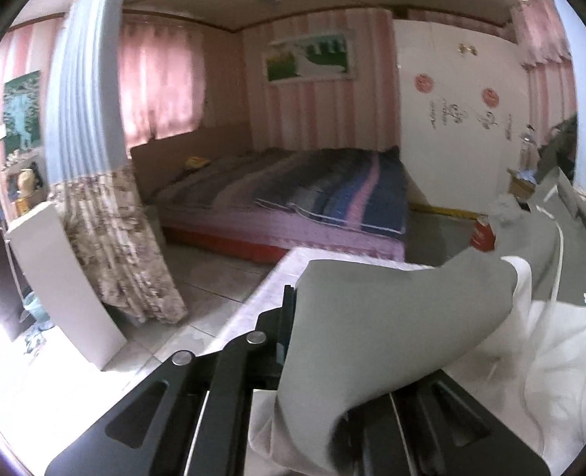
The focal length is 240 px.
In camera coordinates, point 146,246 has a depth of 101 centimeters.
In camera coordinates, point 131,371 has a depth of 93 centimeters.
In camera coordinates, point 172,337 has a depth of 116 centimeters.
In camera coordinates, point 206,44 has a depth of 218 centimeters.
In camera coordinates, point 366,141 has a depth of 283 centimeters.
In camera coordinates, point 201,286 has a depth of 158 centimeters.
